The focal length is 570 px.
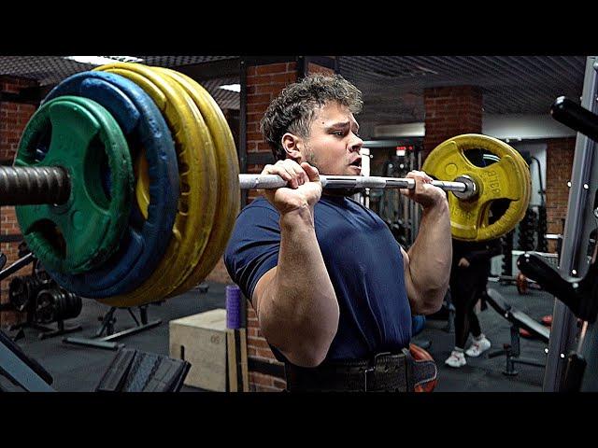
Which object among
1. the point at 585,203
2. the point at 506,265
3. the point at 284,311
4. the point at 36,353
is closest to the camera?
the point at 284,311

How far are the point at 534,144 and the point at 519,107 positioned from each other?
105 centimetres

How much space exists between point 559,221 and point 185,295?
5.43 metres

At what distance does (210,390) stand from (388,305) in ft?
7.28

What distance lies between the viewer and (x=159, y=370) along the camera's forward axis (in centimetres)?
242

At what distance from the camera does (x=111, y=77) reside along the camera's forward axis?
0.73 metres

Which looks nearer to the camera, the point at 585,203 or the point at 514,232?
the point at 585,203

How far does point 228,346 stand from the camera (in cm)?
313

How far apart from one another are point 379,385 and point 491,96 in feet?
19.4

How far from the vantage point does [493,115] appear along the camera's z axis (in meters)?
8.04

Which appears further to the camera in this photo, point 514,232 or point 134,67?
point 514,232

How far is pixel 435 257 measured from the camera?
4.83ft

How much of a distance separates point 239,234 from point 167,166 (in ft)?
1.72

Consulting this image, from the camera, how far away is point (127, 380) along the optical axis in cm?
247

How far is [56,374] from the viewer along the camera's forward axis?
11.6 ft

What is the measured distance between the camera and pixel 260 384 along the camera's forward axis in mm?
3146

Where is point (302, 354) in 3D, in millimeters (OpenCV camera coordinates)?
(6, 246, 1067)

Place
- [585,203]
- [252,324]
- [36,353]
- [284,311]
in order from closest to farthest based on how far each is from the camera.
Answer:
1. [284,311]
2. [585,203]
3. [252,324]
4. [36,353]

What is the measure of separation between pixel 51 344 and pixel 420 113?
576 centimetres

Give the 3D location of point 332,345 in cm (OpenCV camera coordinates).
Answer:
(7, 26, 119)

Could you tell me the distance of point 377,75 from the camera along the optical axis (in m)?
5.34

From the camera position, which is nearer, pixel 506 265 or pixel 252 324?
pixel 252 324

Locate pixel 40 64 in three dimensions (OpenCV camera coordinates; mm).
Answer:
(-2086, -1286, 4566)
